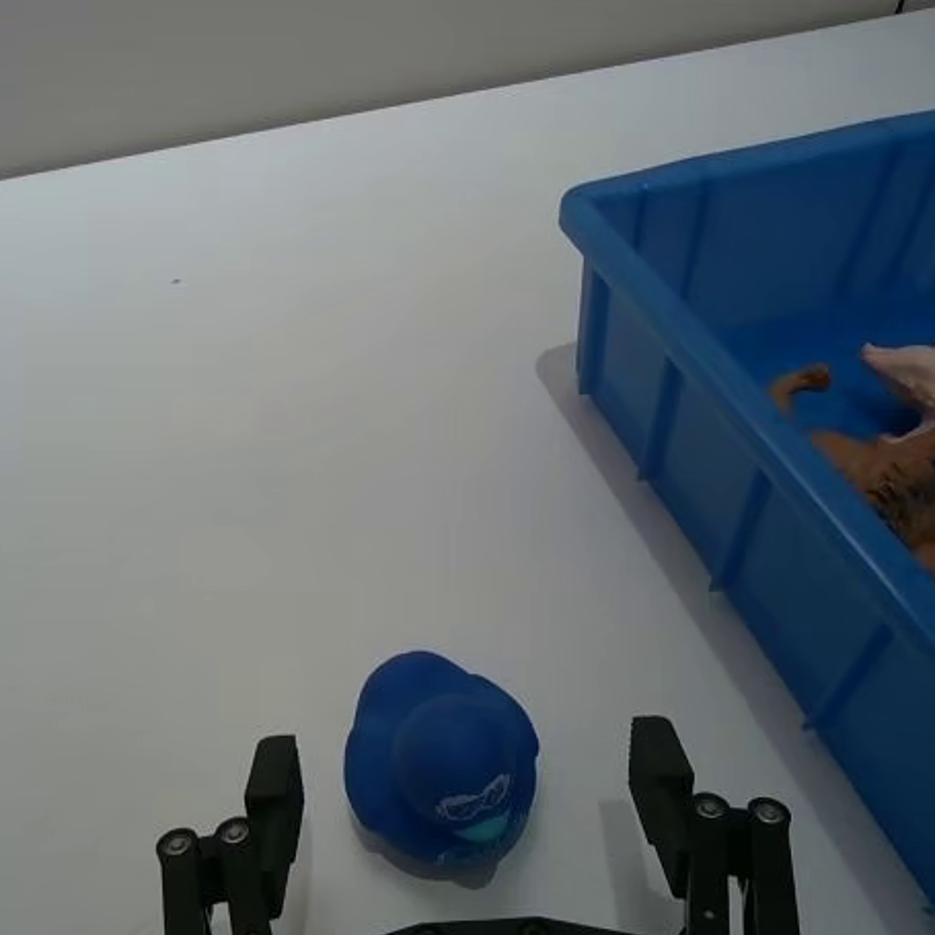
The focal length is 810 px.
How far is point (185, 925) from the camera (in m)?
0.143
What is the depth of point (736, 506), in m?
0.213
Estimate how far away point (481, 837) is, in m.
0.172
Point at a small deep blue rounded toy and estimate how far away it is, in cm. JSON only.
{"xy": [442, 759], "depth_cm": 16.3}
